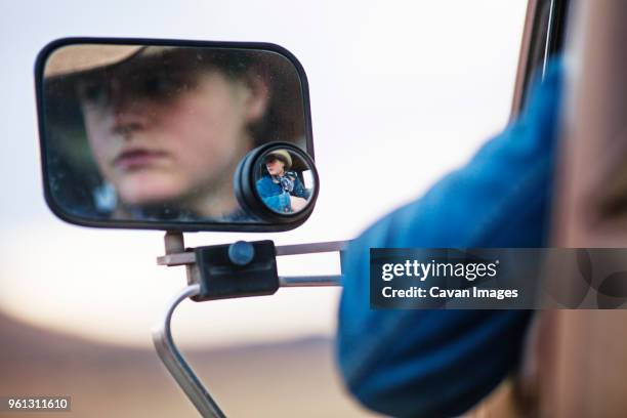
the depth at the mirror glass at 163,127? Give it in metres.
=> 0.962 metres
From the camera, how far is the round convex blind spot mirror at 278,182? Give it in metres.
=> 0.883 metres
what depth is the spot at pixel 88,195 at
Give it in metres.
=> 0.973 metres
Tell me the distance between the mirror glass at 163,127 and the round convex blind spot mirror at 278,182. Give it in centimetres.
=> 11.7 centimetres
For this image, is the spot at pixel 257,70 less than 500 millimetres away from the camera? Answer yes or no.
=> No
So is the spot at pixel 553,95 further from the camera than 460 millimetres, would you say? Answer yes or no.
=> Yes
